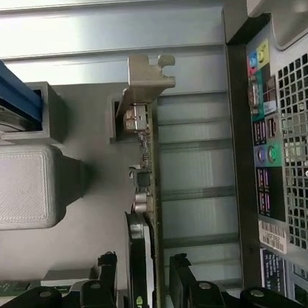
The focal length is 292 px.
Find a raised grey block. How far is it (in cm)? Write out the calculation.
Location: (13, 186)
Edge pixels: (26, 145), (30, 228)
Size in the image = √((30 - 26)² + (228 - 145)²) = 83 px
Physical size ≈ 2.8 cm
Distance from the camera = focal length · physical size / size in the image = 292 · 2.8 / 83 = 9.9 cm
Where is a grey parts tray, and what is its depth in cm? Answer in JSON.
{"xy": [92, 224], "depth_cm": 23.7}
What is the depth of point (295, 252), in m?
0.18
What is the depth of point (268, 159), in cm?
20.5
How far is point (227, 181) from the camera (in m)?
0.24
